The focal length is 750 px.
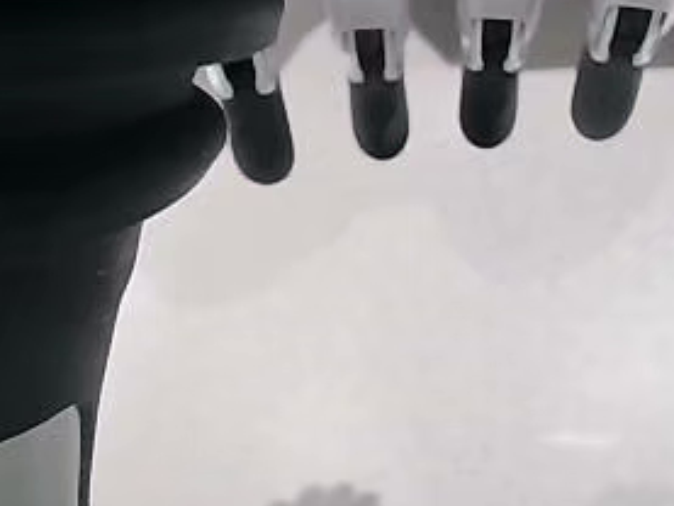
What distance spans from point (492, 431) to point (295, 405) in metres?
0.17

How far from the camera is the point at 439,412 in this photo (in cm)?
59.3

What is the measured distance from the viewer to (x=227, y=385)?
2.213ft

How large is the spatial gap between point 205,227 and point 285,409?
0.19 meters

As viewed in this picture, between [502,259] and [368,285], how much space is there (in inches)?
4.64

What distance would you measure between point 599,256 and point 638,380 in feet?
0.32

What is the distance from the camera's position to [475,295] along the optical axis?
599mm

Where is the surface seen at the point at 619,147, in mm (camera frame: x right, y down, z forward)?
(225, -83, 571)

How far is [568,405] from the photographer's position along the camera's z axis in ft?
1.81

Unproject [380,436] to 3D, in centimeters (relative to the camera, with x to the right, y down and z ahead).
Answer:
(3.7, 15.2, 60.9)

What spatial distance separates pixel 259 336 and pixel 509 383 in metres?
0.23

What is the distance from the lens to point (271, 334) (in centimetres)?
66.8

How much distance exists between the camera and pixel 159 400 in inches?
27.53

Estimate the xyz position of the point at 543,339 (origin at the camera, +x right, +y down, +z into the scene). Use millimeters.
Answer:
(162, 70, 569)

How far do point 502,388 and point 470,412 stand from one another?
3.2cm

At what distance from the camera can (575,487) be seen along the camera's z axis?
0.54m

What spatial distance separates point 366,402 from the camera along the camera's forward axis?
62.0cm

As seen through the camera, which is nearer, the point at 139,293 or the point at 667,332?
the point at 667,332

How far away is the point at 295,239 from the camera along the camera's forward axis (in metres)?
0.68
